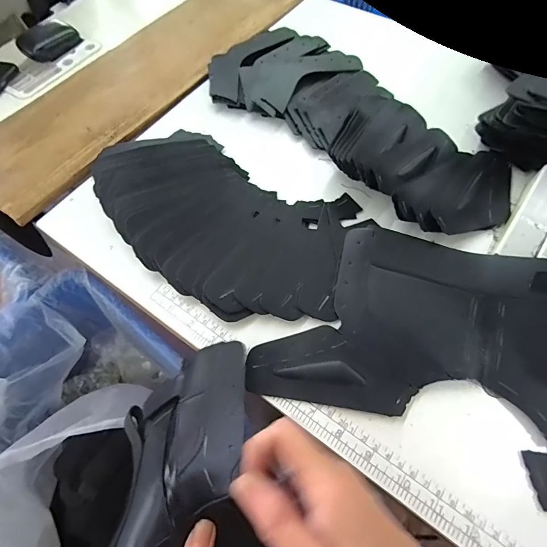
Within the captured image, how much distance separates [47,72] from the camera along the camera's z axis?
537mm

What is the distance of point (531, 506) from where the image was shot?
25.2cm

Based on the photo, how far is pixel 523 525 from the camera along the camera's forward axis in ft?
0.81

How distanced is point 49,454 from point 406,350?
50.9 centimetres

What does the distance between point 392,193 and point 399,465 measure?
0.24 meters

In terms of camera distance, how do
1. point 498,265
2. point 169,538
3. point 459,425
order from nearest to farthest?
point 169,538, point 459,425, point 498,265

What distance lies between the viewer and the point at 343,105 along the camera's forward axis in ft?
1.45

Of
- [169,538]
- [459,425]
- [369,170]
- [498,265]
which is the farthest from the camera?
[369,170]

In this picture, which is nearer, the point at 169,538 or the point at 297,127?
the point at 169,538

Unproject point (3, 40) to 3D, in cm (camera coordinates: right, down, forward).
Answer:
(-45.8, -39.5, 60.5)

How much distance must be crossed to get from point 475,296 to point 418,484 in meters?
0.16

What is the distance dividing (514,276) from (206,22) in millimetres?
556

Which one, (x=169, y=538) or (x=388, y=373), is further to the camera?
(x=388, y=373)

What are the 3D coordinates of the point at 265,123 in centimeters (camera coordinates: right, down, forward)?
(-1.0, -18.7, 44.4)

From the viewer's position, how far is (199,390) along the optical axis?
0.28 metres

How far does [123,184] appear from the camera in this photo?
36.6 cm

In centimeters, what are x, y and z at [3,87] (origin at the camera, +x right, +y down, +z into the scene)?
(-39.7, -27.3, 52.3)

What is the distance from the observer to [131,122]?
0.45 meters

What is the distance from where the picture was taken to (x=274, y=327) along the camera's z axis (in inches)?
12.54

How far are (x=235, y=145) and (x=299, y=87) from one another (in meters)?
0.12

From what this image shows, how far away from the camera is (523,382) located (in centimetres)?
27.9

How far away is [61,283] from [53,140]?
243 mm

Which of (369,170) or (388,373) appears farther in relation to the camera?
(369,170)
